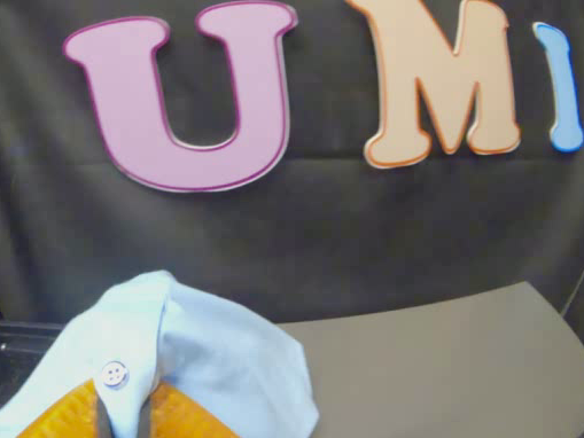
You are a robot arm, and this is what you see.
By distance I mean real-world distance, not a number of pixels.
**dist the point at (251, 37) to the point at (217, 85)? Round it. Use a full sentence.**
The Euclidean distance from the point at (251, 37) to the point at (217, 85) measures 0.09 m.

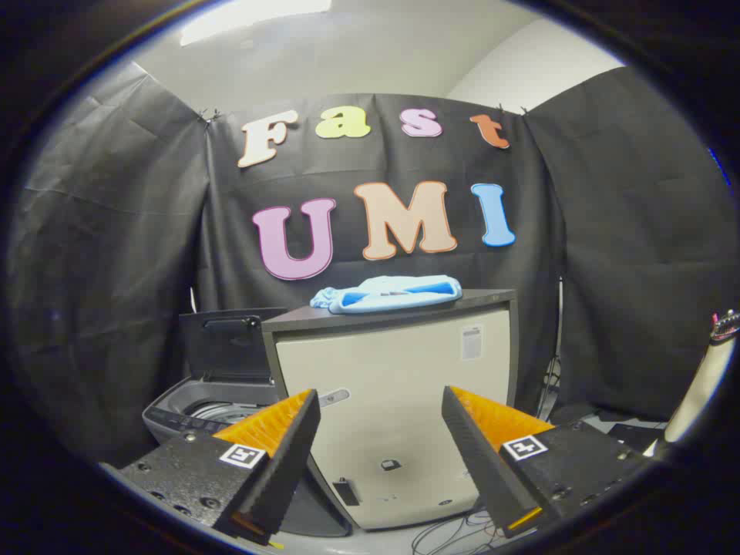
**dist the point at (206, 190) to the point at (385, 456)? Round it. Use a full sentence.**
The Euclidean distance from the point at (206, 190) to the point at (385, 456) measures 1.17 m.

